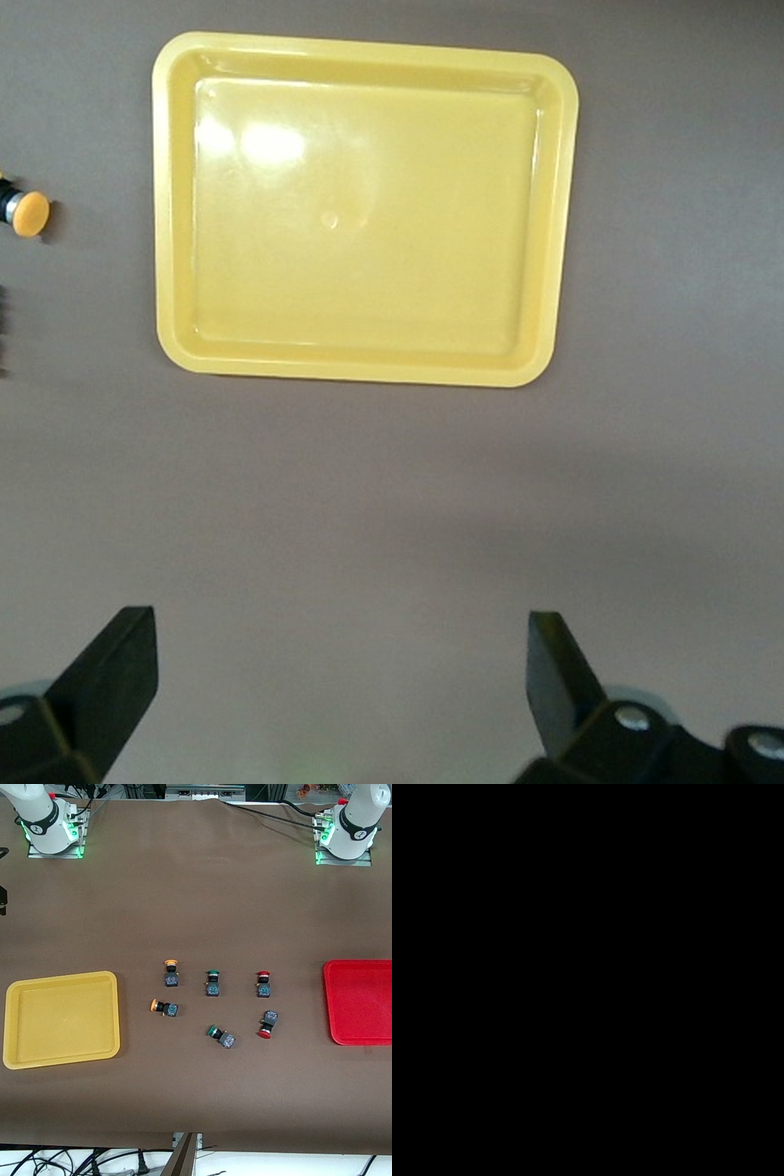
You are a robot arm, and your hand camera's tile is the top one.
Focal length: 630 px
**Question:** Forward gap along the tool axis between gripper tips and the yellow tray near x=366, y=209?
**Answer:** 15.5 in

